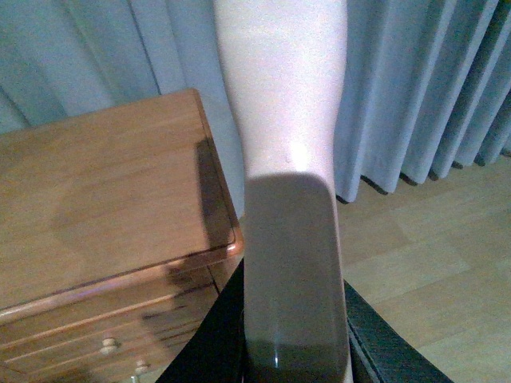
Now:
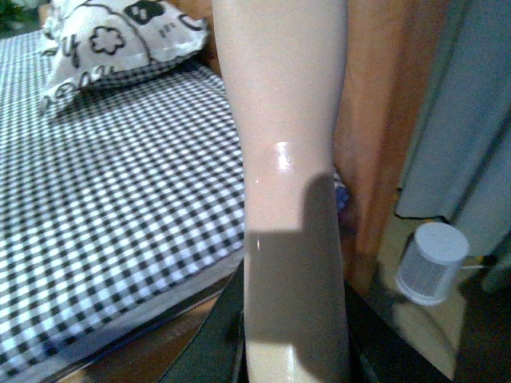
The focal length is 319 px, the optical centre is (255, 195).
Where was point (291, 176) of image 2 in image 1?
moved
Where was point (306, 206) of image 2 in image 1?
moved
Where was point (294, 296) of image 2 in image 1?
moved
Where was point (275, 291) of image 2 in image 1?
moved
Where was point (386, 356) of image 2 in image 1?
on the gripper
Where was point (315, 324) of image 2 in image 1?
on the gripper
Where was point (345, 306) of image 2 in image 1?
on the gripper
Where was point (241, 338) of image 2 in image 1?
on the gripper
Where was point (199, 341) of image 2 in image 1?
on the gripper
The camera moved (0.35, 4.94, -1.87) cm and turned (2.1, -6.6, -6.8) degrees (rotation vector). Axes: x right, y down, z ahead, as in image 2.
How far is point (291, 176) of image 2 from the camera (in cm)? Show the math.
Same point in image 1: it moved, so can't triangulate
Estimated depth ≈ 7.8 cm
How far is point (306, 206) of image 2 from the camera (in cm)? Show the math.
Same point in image 1: it moved, so can't triangulate
Estimated depth ≈ 7.5 cm
